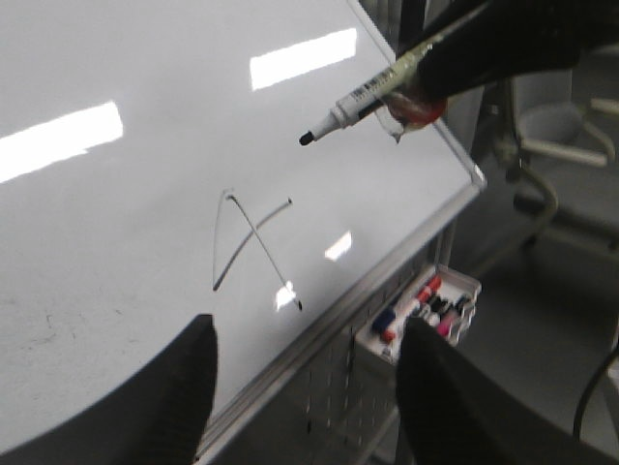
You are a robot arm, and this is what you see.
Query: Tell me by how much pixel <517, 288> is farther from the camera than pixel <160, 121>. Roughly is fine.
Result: It's 141 centimetres deeper.
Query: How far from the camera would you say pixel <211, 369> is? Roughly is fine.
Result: It's about 11 centimetres away.
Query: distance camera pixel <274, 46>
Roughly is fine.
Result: The camera is 46 centimetres from pixel <274, 46>.
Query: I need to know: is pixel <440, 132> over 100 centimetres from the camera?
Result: no
